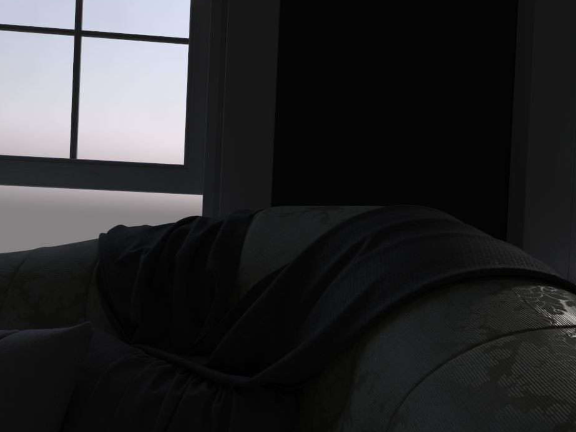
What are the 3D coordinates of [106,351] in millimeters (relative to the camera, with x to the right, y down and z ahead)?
(-372, 279, 1138)

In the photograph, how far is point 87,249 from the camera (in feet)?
4.81

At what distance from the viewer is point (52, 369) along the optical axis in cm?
101

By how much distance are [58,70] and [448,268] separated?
1.69 meters

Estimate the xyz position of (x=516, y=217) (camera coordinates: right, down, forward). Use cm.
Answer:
(86, 1, 208)

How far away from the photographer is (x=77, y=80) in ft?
6.56

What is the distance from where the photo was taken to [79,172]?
1979 millimetres

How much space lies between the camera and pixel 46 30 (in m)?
2.00

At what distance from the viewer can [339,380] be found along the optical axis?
90 cm

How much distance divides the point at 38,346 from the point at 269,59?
50.5 inches

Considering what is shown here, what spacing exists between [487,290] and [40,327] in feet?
3.43

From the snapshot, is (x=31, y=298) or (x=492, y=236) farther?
(x=492, y=236)

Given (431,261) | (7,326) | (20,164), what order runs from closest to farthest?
(431,261), (7,326), (20,164)

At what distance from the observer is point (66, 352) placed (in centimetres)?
103

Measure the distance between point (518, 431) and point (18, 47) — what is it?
2058 mm

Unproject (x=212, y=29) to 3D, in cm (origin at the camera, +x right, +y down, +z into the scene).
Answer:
(-26, -65, 197)

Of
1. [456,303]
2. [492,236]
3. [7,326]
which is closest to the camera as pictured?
[456,303]

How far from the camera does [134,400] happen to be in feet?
3.36

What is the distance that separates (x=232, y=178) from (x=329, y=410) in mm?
1151

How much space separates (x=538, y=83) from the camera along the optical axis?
2.03 meters

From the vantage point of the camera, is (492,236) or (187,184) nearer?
(187,184)

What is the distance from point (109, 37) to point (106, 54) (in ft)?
0.19

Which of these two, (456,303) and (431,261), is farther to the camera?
(431,261)
